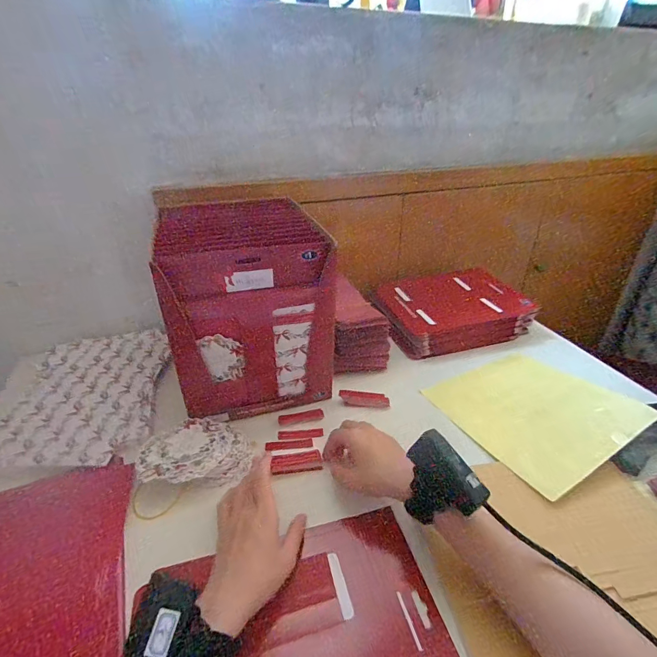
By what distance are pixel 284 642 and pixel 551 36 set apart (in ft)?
3.399

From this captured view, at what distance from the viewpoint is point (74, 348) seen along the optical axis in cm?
63.2

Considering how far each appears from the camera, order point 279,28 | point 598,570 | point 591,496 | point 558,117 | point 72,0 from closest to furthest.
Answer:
point 598,570, point 591,496, point 72,0, point 279,28, point 558,117

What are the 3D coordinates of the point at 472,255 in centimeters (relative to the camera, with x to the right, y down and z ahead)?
(30.2, -15.3, 78.0)

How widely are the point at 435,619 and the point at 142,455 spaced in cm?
34.0

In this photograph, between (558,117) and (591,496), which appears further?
(558,117)

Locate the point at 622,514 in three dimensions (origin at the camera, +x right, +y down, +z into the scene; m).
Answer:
(0.315, 0.200, 0.398)

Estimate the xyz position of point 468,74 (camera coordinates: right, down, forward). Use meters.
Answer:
(0.270, -0.489, 0.717)

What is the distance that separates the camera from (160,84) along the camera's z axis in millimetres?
551

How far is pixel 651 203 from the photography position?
1.080 m

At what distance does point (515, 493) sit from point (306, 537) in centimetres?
23.9

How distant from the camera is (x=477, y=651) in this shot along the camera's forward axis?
0.294 m

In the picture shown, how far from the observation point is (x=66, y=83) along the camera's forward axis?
0.506 m

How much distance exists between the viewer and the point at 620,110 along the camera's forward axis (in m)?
0.934

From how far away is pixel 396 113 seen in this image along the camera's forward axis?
70.7 cm

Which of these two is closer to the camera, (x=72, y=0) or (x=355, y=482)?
(x=355, y=482)

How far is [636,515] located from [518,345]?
0.333m

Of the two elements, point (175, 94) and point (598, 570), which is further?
point (175, 94)

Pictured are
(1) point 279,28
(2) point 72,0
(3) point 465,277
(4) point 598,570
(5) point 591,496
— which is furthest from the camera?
(3) point 465,277

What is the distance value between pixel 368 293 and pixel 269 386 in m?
0.344

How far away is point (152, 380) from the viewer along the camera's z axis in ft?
1.844

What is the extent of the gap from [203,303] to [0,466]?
30.2 centimetres

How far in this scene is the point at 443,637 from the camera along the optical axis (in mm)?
309
